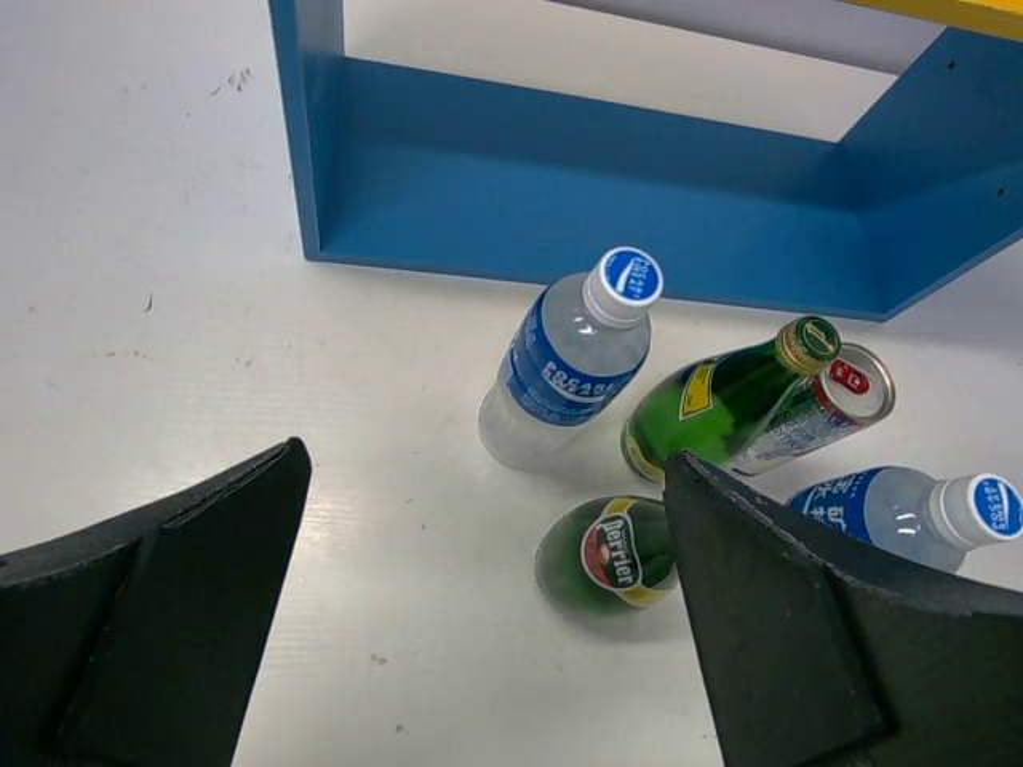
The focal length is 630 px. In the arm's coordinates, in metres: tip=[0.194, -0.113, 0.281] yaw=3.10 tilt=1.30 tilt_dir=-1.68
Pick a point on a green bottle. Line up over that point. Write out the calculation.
Green bottle: pixel (708, 408)
Spot straight below the gripper: (392, 581)
Gap right in the picture ≈ 0.161 m
Gap up in the picture ≈ 0.090 m
Picture right, in the arm's axes = (cos(yaw), sin(yaw)) = (cos(3.10), sin(3.10)) = (-0.999, 0.042)
Picture up, in the arm's axes = (-sin(yaw), cos(yaw)) = (-0.042, -0.999)
Move = gap right · picture right + gap up · picture up = 0.161 · (-0.999, 0.042) + 0.090 · (-0.042, -0.999) = (-0.165, -0.083) m
Goal = tip + move = (0.194, -0.113) + (-0.165, -0.083) = (0.029, -0.196) m
Length of the move = √((-0.165)² + (-0.083)²) = 0.185 m
Already lined up (within 0.02 m)? 0.185 ≥ 0.02, so no
